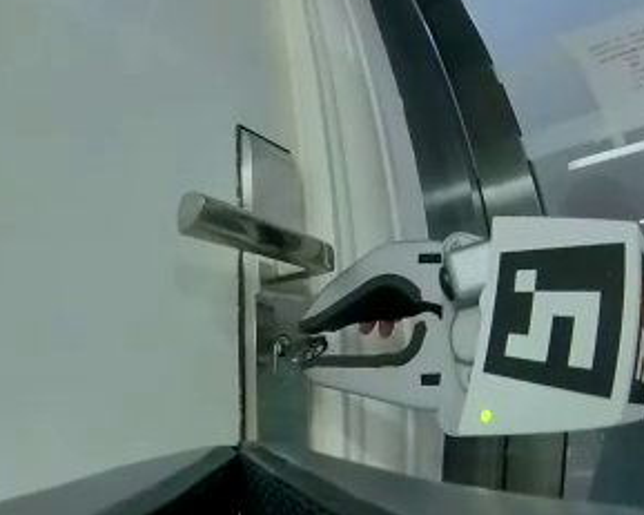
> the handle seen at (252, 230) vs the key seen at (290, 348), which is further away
the key
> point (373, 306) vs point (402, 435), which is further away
point (402, 435)
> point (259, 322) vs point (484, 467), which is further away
point (484, 467)
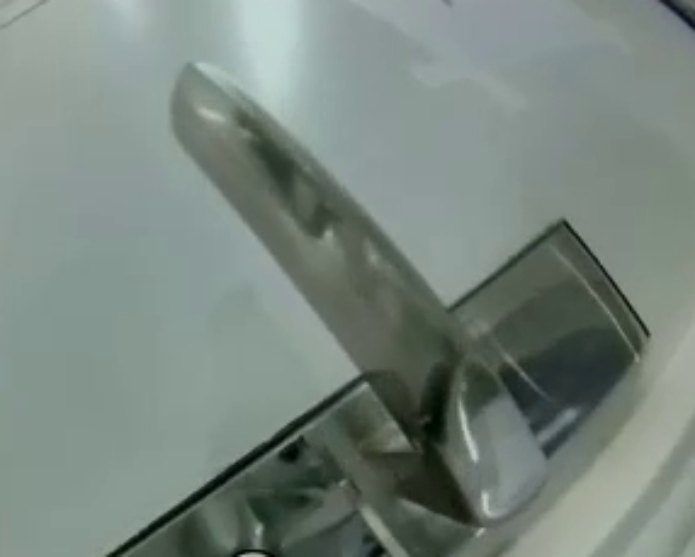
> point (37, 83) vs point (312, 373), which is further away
point (37, 83)
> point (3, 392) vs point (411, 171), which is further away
point (411, 171)
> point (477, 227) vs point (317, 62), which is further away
point (317, 62)
